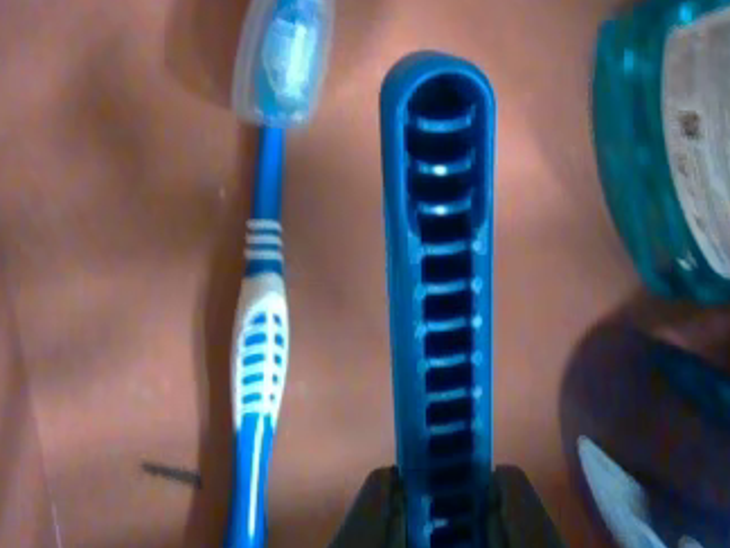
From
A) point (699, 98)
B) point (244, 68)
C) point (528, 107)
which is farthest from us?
point (528, 107)

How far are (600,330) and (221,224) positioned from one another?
110 millimetres

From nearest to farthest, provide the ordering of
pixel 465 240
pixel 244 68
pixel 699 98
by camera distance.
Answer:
pixel 465 240 < pixel 699 98 < pixel 244 68

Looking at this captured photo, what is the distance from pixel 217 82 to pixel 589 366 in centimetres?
12.7

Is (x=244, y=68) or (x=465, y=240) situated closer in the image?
(x=465, y=240)

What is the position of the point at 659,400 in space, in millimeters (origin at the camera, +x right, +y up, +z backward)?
(71, -31, -171)

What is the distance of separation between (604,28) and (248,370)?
0.436ft

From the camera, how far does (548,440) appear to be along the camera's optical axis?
210 millimetres

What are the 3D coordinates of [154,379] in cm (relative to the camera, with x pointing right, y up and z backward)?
(-5.2, -2.6, -19.3)

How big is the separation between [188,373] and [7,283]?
0.047 m

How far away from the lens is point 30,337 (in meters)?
0.187

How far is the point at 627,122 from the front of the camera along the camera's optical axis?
18.0 cm

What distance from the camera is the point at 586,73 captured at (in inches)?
7.83

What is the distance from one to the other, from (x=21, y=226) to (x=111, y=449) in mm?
59

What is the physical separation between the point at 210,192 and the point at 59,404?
0.063 m

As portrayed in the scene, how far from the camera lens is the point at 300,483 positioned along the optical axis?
201mm

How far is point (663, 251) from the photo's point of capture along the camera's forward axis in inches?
7.15

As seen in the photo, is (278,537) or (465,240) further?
(278,537)

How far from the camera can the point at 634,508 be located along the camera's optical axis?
16.3 cm

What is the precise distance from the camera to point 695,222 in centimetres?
16.2

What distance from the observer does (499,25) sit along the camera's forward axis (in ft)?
0.637

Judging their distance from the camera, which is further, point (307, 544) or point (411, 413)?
point (307, 544)

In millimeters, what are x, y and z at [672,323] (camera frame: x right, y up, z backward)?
(92, -15, -210)
